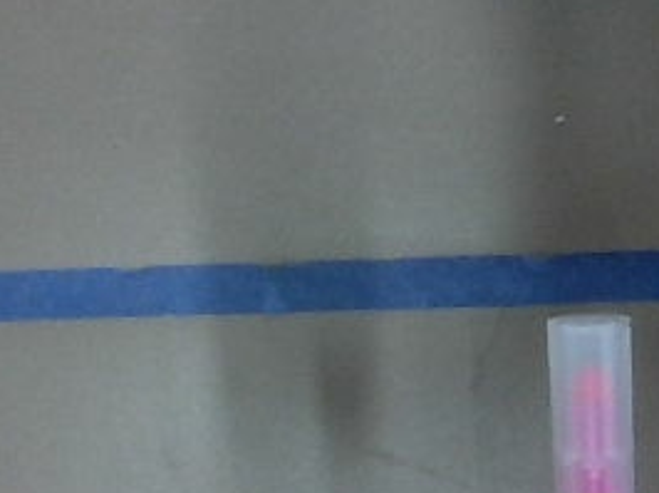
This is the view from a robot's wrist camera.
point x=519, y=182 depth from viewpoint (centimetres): 20.6
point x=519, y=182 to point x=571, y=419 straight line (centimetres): 4.4
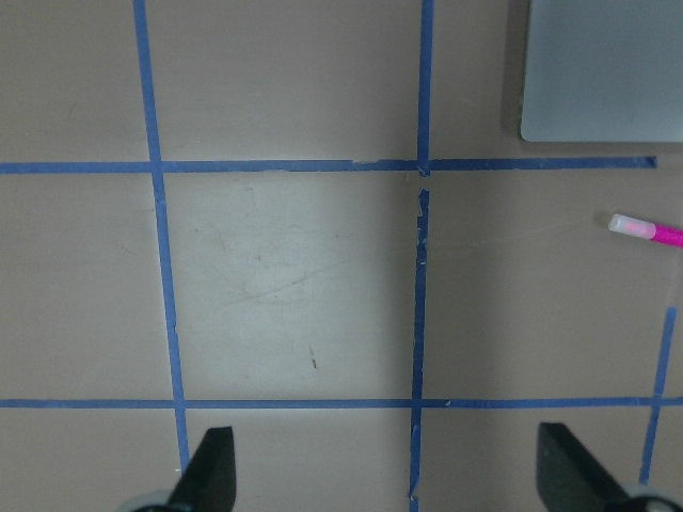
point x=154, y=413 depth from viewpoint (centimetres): 50.6
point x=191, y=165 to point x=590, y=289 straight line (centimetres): 38.6
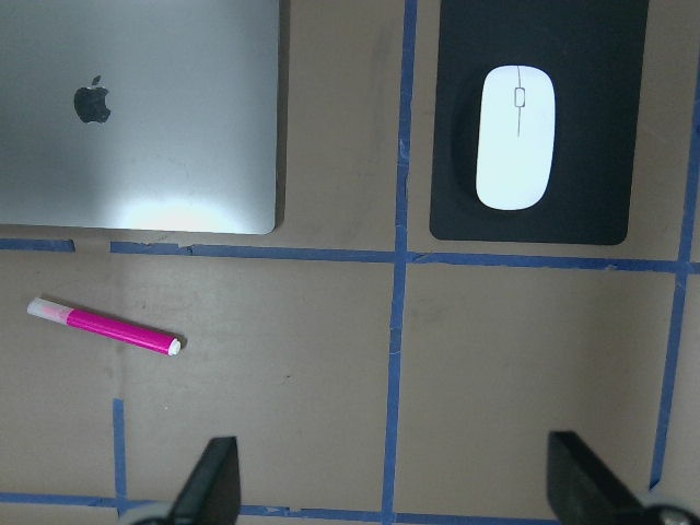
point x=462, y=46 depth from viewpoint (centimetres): 40.8
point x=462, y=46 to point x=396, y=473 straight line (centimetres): 37.2
